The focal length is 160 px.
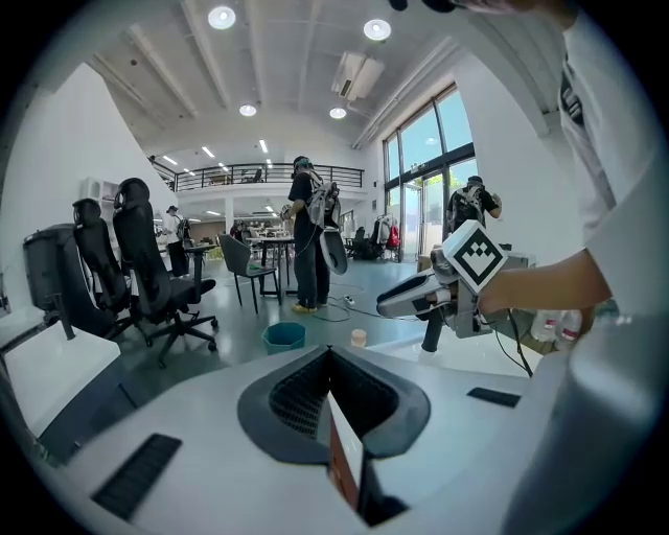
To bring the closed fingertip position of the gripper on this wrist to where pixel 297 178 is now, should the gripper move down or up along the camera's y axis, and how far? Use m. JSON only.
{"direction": "up", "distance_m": 0.868}

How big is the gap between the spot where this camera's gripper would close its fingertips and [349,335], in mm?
1242

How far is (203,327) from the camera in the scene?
1.143 meters

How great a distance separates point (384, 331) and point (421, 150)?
4.512 metres

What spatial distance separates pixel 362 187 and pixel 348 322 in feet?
18.793

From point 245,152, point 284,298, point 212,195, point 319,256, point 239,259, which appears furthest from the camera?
point 245,152

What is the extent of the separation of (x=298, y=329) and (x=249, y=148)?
301.79 inches

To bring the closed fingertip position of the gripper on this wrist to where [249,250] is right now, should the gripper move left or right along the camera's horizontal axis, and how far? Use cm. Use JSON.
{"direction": "left", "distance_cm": 74.4}

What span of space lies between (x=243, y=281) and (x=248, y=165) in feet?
15.976

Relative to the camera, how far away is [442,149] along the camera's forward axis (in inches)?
102.00

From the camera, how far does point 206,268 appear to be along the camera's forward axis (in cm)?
367.5

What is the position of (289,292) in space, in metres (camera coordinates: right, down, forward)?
(-0.580, 0.326, 2.067)

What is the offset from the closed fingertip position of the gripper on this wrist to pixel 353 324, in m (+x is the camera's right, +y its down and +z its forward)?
(0.193, 0.472, 1.297)

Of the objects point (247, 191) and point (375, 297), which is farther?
point (247, 191)

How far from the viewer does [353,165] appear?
5.417m

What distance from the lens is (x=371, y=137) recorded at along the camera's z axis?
4719mm

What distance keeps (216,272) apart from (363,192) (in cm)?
549.2

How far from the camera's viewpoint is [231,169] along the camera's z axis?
184.41 inches

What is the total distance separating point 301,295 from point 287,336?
710 mm

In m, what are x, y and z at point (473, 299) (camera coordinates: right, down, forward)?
(0.188, 0.042, 0.167)

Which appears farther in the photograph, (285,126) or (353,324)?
(285,126)

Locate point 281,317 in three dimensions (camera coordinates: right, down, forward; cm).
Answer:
(-50.0, 48.9, 148.6)

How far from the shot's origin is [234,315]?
144.6 cm

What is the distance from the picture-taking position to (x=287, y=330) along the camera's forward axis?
874 millimetres

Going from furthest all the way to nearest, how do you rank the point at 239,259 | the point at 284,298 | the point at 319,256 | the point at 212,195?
1. the point at 212,195
2. the point at 284,298
3. the point at 319,256
4. the point at 239,259

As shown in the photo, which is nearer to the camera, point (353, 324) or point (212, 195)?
point (353, 324)

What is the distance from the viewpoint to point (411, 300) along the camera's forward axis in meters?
0.212
